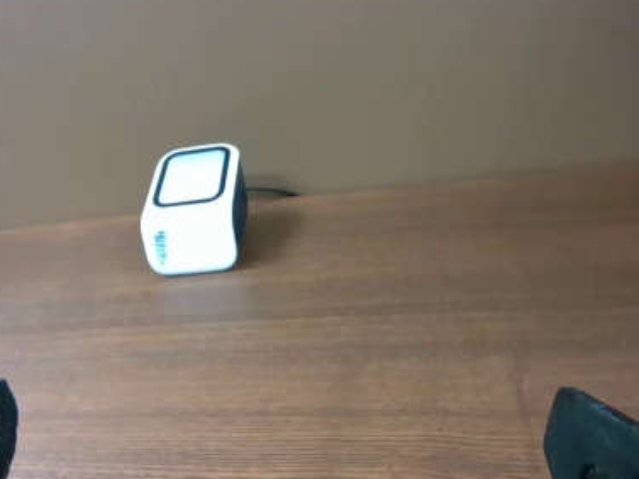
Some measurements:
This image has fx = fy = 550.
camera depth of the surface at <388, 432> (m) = 0.329
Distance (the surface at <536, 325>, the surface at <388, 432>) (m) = 0.136
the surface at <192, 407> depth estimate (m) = 0.367
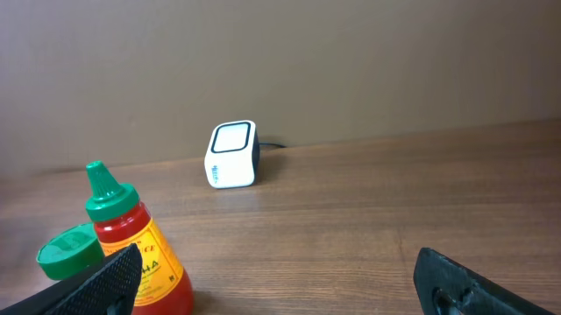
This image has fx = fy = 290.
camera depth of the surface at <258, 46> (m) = 0.550
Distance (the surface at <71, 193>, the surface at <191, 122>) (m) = 0.313
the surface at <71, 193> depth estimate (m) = 0.634
